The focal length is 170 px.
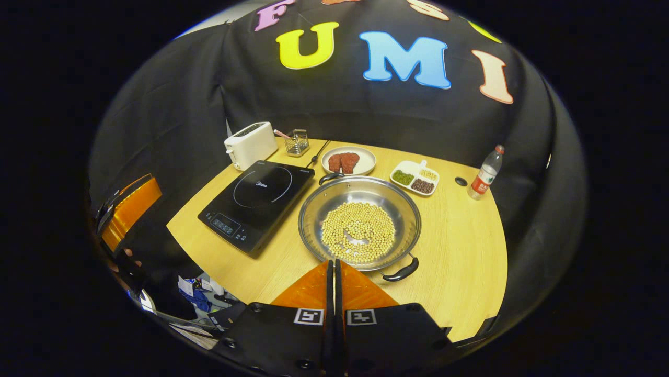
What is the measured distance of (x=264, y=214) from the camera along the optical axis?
39.4 cm

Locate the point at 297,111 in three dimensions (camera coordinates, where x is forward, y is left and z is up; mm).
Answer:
(734, 196, 464)

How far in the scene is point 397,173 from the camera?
54.1 centimetres

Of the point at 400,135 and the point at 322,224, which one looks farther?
the point at 400,135

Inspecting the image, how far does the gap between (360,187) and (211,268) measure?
1.631ft

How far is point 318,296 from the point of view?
0.084 meters

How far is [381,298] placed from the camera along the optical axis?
8.0 cm

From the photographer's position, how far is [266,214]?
0.393 meters

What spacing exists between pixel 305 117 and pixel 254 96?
1.115 ft

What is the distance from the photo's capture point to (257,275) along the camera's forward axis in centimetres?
31.3

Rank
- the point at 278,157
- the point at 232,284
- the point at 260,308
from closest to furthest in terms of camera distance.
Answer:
the point at 260,308 → the point at 232,284 → the point at 278,157

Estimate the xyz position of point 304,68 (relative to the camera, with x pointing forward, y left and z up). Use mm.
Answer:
(538, 141, 627)

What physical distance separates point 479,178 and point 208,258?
855mm

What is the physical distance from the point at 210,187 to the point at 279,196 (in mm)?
422

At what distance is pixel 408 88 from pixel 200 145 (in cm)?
120.9

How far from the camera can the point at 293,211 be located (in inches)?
18.25

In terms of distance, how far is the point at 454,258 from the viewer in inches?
11.68

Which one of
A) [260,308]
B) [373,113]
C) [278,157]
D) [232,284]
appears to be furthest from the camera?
[278,157]

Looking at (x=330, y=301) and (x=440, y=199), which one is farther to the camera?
(x=440, y=199)

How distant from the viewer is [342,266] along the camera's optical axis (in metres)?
0.126

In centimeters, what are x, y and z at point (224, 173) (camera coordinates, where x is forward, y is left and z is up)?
(65.1, 52.1, 10.1)

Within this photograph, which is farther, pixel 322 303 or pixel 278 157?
pixel 278 157

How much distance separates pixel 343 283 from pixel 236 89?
106.2cm
